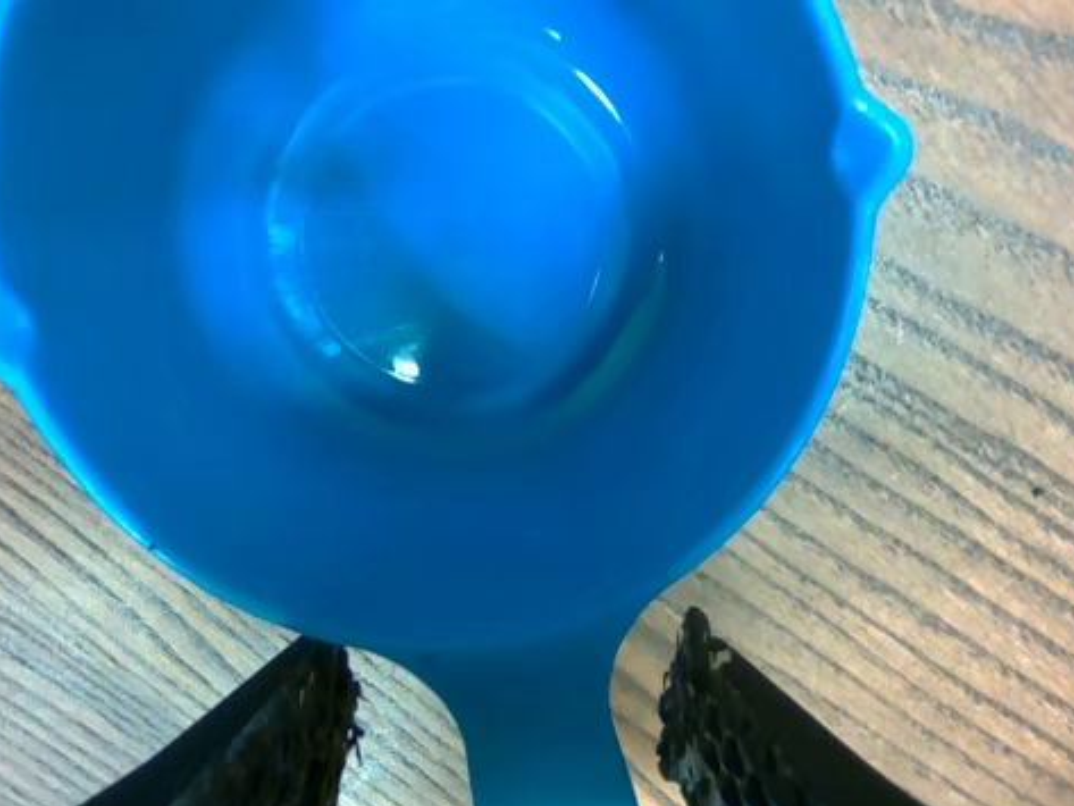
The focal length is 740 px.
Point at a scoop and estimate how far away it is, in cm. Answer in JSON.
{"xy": [414, 294], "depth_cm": 11.6}
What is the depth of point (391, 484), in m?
0.11
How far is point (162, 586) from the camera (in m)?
0.13
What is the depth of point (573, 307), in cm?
11.7
